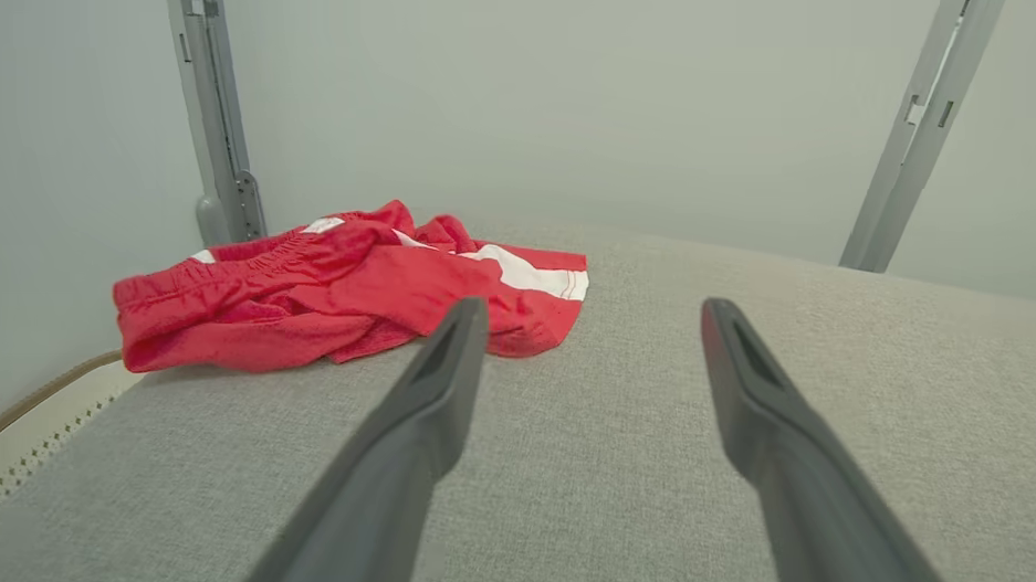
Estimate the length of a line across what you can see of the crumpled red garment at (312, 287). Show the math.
True size ≈ 30.5 cm
Opposite edges: (113, 298), (588, 273)
Size in pixels = √((588 - 113)² + (298 - 273)²) = 476 px
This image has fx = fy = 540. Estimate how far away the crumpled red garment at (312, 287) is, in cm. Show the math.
Depth = focal length · true size / size in pixels = 540 · 30.5 / 476 = 34.6 cm
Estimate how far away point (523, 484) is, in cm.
25.9
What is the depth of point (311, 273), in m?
0.356
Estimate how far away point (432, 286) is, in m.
0.350
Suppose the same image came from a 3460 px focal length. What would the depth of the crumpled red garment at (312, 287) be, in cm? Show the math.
Depth = focal length · true size / size in pixels = 3460 · 30.5 / 476 = 221.7 cm
